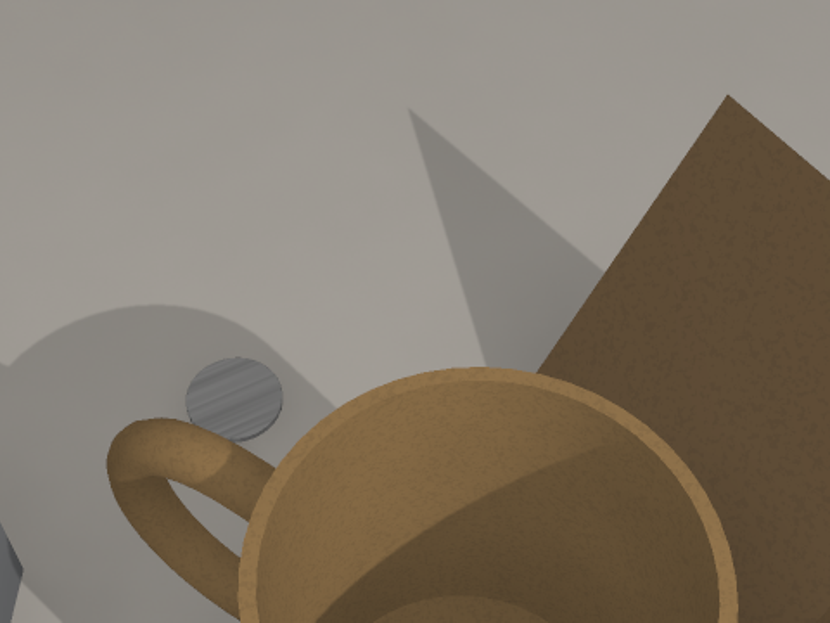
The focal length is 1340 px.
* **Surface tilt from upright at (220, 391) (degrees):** 90
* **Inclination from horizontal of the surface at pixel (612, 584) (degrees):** 87
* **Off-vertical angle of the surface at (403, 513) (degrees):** 2
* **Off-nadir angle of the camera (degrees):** 36
